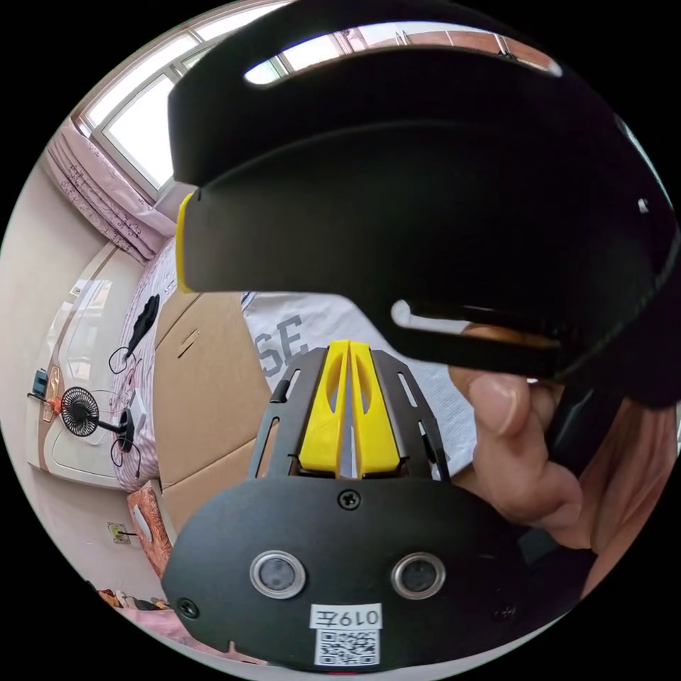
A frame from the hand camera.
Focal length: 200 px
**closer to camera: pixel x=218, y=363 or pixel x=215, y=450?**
Pixel x=215, y=450

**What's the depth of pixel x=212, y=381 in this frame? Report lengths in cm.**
44.4 centimeters

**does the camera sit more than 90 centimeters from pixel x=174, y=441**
No

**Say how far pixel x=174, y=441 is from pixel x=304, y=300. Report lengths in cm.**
57.4 centimeters

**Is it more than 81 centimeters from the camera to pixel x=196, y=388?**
No

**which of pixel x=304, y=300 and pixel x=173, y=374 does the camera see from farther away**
Pixel x=173, y=374

